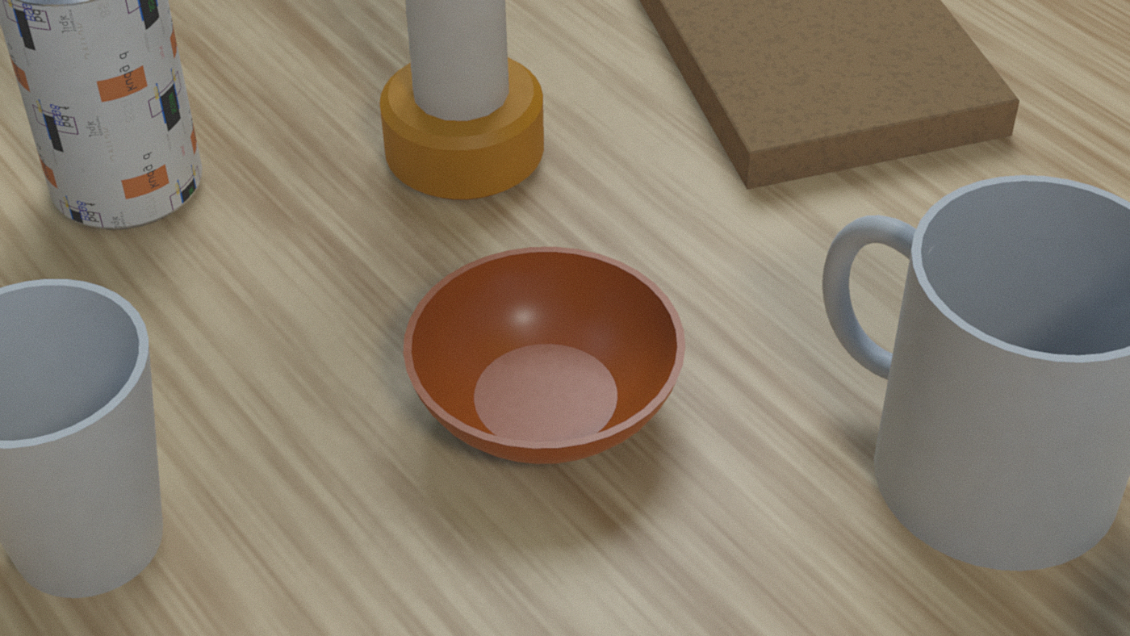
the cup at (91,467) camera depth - 22 inches
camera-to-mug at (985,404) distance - 22 inches
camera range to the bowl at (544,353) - 27 inches
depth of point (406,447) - 26 inches
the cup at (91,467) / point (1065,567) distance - 13 inches
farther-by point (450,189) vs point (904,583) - 5 inches
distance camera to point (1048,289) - 25 inches
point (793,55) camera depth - 31 inches
